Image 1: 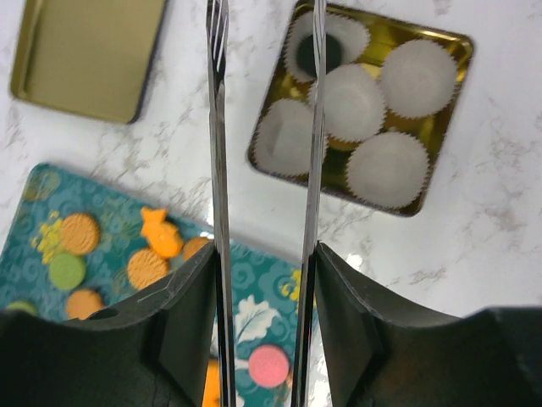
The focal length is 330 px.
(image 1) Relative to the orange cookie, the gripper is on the right.
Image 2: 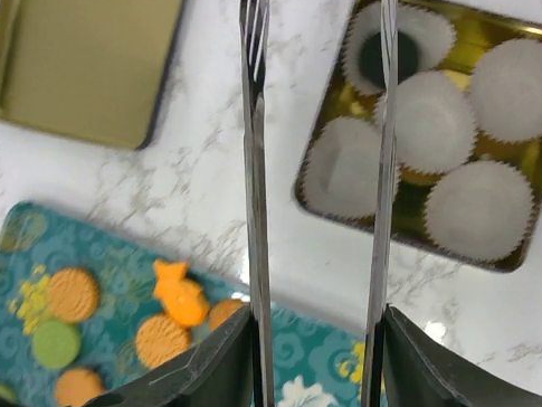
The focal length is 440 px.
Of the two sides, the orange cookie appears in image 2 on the left.
